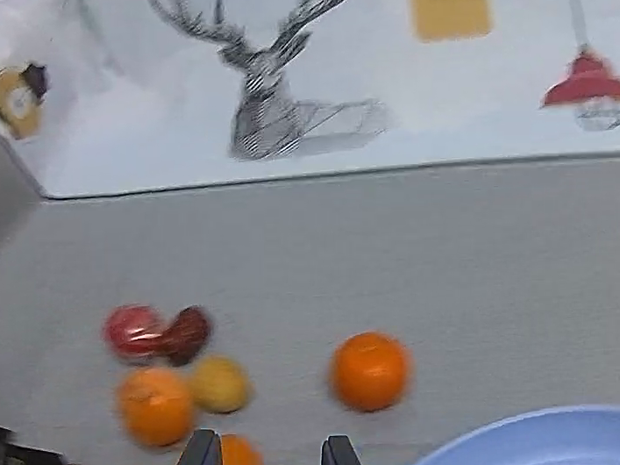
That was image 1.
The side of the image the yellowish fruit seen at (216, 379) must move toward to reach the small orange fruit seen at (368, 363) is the right.
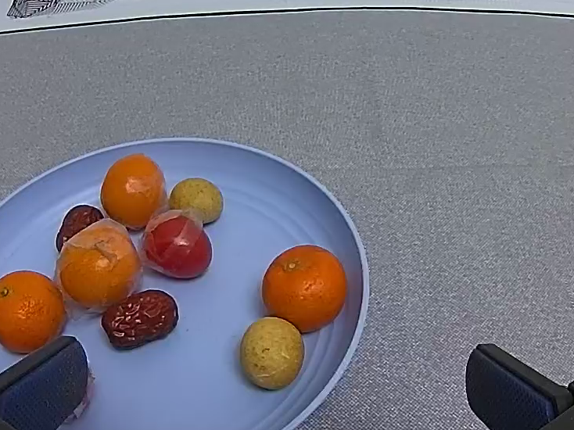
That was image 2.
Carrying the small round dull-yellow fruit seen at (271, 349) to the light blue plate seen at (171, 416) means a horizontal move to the left in the frame.
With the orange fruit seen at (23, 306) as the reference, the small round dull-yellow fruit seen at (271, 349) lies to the right in the picture.
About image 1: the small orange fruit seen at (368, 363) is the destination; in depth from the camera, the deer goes closer
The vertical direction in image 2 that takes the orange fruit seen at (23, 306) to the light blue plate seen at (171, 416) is down.
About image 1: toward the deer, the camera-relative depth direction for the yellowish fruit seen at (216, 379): farther
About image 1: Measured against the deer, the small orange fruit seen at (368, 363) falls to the right in the image.
